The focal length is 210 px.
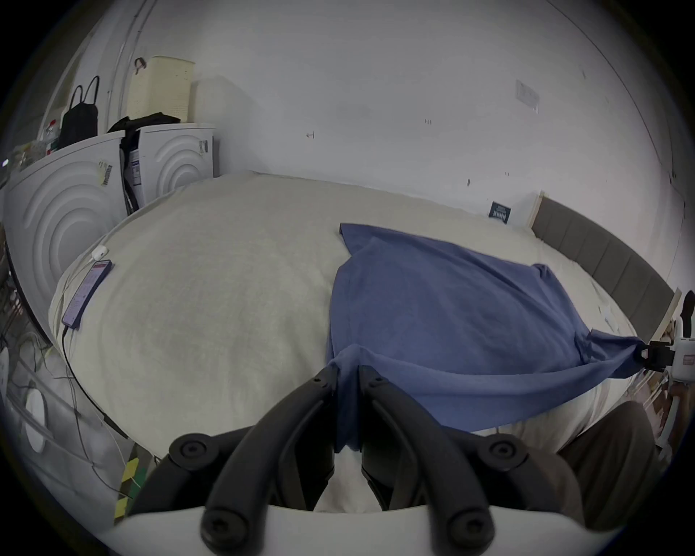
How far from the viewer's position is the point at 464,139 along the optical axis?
90.7 cm

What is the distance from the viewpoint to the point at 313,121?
93.2 cm

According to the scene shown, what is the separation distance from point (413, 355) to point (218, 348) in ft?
0.680

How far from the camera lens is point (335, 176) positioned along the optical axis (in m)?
1.107

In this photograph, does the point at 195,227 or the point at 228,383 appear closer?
the point at 228,383

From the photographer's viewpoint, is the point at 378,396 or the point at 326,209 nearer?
the point at 378,396

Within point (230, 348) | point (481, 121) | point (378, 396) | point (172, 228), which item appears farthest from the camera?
point (481, 121)

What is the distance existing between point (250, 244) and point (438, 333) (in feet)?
1.104

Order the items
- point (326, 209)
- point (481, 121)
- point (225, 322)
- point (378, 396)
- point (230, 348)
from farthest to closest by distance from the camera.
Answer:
point (481, 121), point (326, 209), point (225, 322), point (230, 348), point (378, 396)

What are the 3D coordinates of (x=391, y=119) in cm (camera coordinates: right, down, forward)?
(24.1, -88.0, 90.1)

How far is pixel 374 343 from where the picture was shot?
0.699 ft

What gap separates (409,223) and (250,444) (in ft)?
1.941

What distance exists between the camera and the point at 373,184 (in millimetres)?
1121

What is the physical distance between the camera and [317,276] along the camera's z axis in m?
0.296

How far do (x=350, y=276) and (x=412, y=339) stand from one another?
0.420ft

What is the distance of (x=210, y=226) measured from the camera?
0.384 meters

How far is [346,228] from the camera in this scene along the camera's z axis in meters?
0.428

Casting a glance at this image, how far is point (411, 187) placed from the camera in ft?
3.640

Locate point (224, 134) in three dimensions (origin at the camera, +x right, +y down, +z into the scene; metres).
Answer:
(-0.801, -0.938, 0.961)

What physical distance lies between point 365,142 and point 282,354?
3.838ft

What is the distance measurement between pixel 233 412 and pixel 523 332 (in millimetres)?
401

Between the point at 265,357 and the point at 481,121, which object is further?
the point at 481,121

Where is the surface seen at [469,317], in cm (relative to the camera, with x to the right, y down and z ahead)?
(17.7, 5.7, 26.3)
